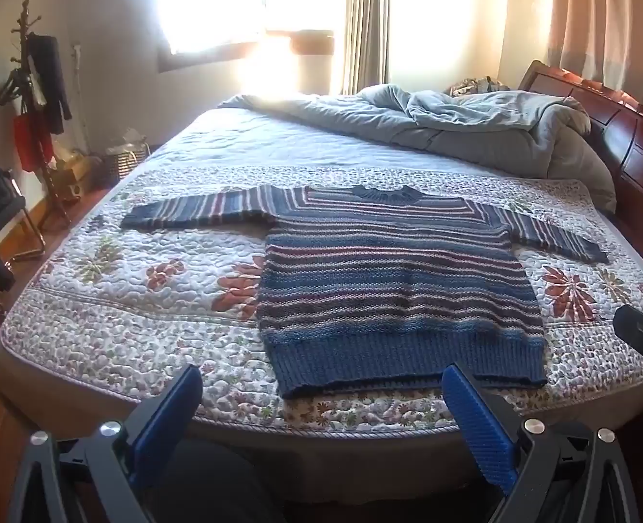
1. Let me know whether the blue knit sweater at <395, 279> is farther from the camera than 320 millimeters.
Yes.
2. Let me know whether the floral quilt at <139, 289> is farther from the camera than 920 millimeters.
No.
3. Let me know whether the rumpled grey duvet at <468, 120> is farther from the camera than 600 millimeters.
Yes.
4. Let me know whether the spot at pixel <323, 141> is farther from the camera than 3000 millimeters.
No.
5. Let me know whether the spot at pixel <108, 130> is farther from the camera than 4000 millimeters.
No.
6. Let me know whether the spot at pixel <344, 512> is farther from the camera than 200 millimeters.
Yes.
